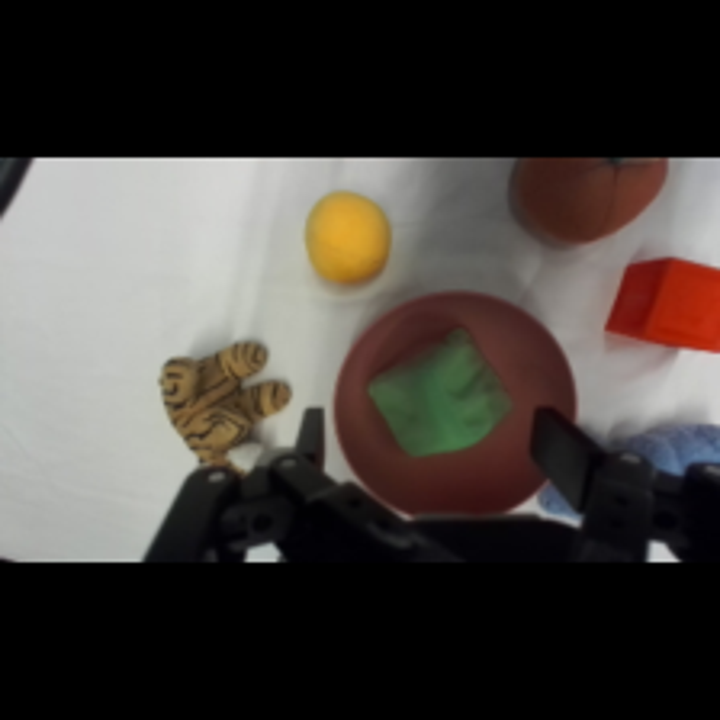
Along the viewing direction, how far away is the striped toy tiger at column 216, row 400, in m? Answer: 0.323 meters
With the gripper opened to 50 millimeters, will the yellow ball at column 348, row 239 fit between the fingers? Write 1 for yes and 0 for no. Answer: 0
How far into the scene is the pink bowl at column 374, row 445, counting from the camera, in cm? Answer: 32.6 centimeters
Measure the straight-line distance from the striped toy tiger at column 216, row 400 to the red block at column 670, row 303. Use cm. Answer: 35.3 centimeters
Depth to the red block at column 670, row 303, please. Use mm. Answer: 280 millimeters
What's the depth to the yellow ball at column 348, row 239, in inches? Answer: 10.7 inches
